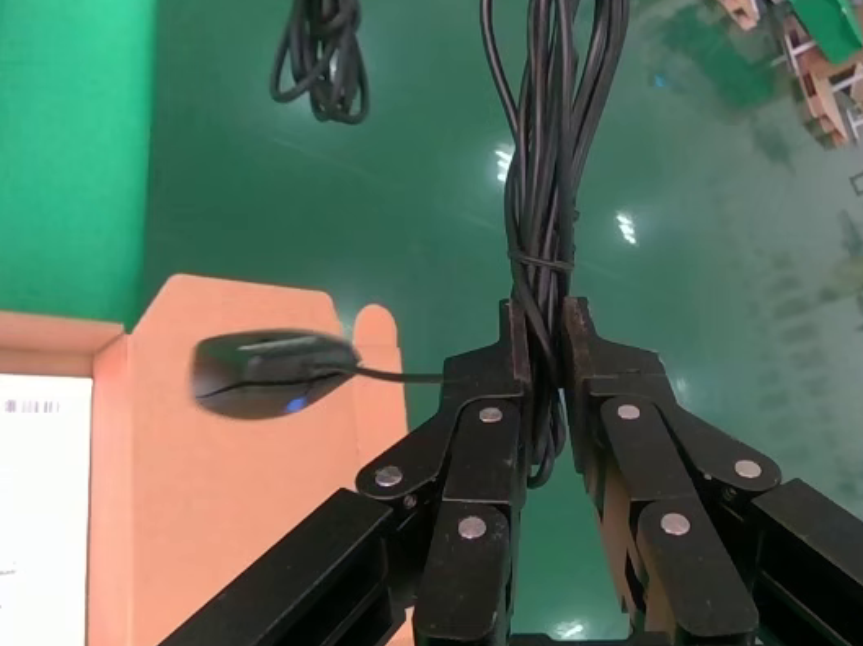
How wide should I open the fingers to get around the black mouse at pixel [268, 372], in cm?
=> 6.4 centimetres
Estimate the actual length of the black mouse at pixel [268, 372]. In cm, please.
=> 12.3 centimetres
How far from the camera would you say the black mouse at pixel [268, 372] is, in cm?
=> 51.9 centimetres
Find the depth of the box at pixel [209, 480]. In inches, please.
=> 18.5 inches
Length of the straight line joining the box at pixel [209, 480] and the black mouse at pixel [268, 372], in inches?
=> 3.4 inches
